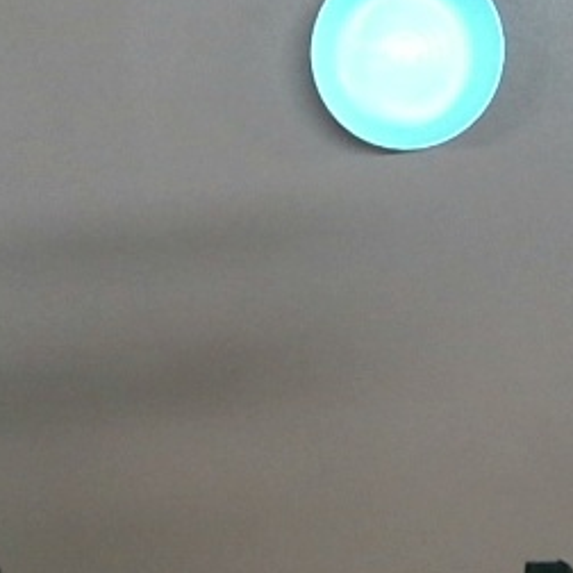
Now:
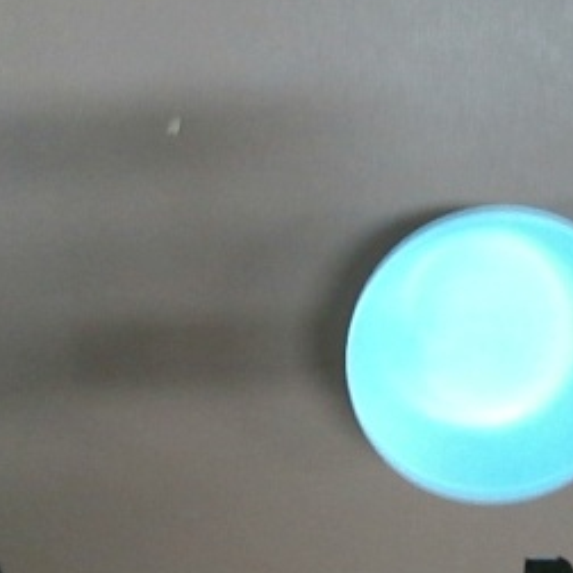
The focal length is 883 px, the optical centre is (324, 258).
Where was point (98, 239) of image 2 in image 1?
[148, 2]
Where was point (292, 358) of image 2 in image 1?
[279, 79]
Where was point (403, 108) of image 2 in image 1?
out of view
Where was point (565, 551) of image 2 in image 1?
[471, 213]
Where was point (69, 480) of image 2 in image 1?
[132, 174]
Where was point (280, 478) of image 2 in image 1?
[275, 166]
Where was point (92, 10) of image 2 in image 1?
out of view
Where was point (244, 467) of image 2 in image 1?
[250, 159]
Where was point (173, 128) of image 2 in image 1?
out of view
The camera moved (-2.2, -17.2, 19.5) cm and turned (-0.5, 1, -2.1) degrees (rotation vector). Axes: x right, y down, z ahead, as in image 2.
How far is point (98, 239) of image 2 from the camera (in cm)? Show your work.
Match in image 1: (148, 2)
Lens distortion: small
With the camera's turn undone = (148, 2) rotated by (0.5, -1, 2.1) degrees = (141, -14)
Disparity in y = -14 - 239 = -253 px
Pixels from centre = -14 - 258 = -272 px
Depth = (focal length × move down - pixels from centre × move ahead) / disparity = (883 × (-17.2) - (-272) × 19.5) / (-253) = (-15187.6 - (-5304)) / (-253) = -9883.6 / (-253) = 39.1 cm
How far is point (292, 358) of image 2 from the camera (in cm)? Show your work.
Match in image 1: (279, 79)
Lens distortion: small
With the camera's turn undone = (279, 79) rotated by (0.5, -1, 2.1) degrees = (270, 69)
Disparity in y = 69 - 358 = -289 px
Pixels from centre = 69 - 258 = -189 px
Depth = (focal length × move down - pixels from centre × move ahead) / disparity = (883 × (-17.2) - (-189) × 19.5) / (-289) = (-15187.6 - (-3685.5)) / (-289) = -11502.1 / (-289) = 39.8 cm
